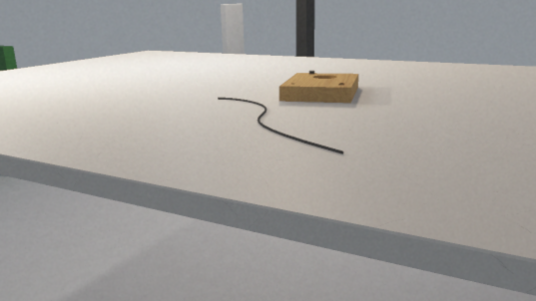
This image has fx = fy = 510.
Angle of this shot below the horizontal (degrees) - 17 deg
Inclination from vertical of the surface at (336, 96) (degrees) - 0 deg
